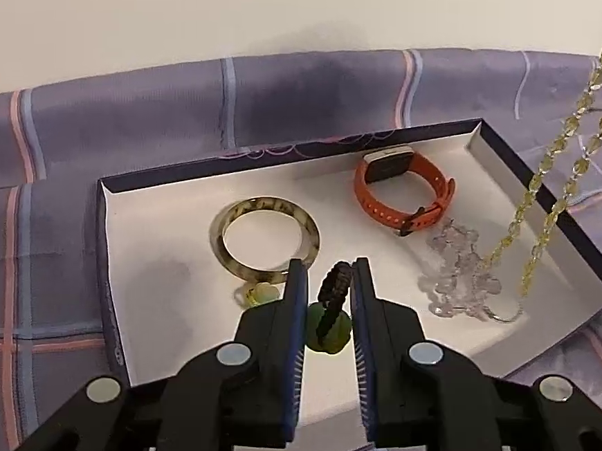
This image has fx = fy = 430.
To centre the shallow white box near [170, 304] in the photo, should the shallow white box near [170, 304] be slid left or right, as seen from the camera?
Answer:
right
In standard image coordinates, is the x value of the shallow white box near [170, 304] less than half the image width?
Answer:
yes
